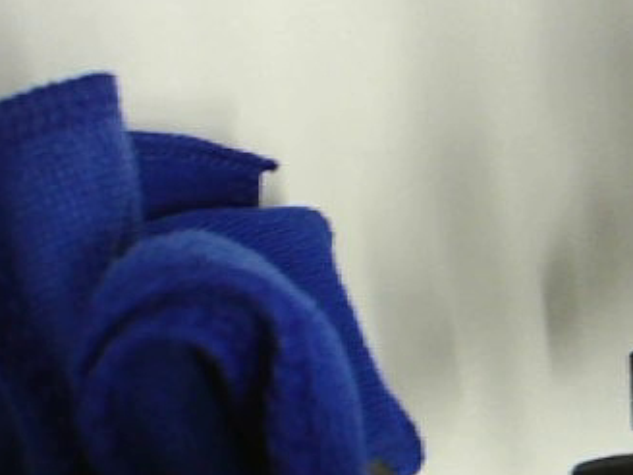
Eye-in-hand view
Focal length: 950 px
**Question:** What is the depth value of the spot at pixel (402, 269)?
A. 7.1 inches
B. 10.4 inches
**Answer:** B.

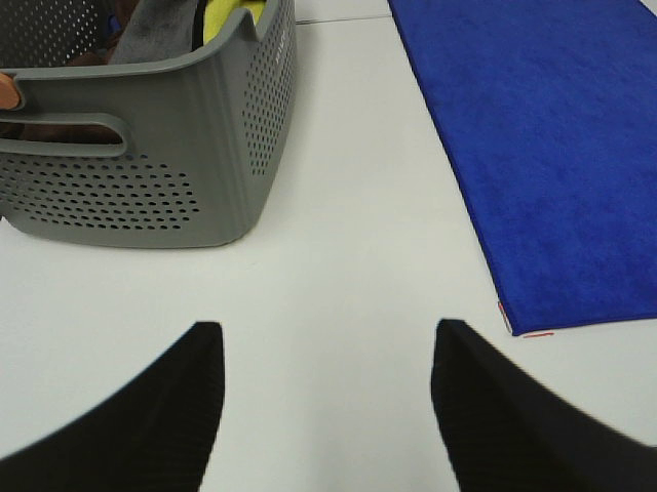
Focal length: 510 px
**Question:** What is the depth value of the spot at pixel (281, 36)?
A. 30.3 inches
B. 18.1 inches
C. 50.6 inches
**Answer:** B.

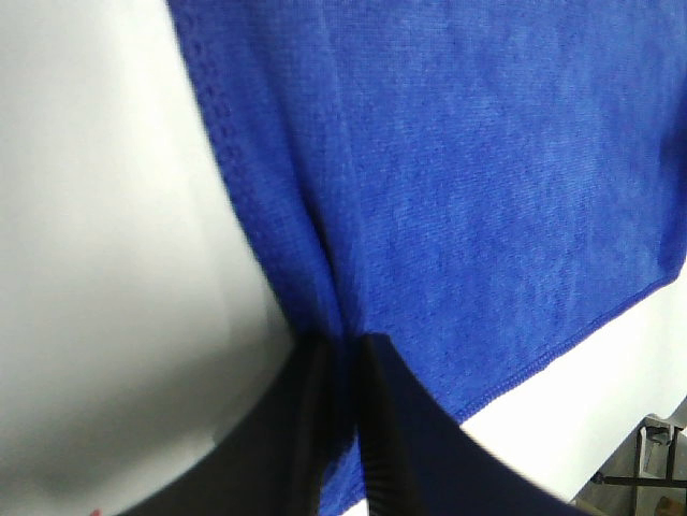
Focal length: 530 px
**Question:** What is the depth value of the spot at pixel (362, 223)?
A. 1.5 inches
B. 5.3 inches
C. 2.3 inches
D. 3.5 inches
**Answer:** B.

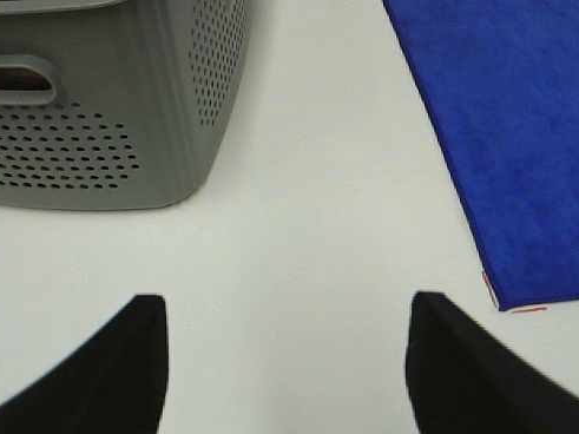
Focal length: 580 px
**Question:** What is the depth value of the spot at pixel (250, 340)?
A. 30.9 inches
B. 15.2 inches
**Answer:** B.

